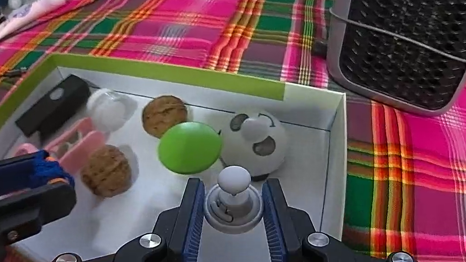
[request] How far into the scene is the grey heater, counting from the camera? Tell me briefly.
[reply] It's roughly 14.0 centimeters from the lens.
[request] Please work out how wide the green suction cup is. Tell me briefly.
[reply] Probably around 3.2 centimeters.
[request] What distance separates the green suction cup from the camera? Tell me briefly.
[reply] That's 14.2 centimeters.
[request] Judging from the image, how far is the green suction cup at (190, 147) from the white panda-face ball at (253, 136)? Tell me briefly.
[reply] Straight line: 3.7 centimeters.
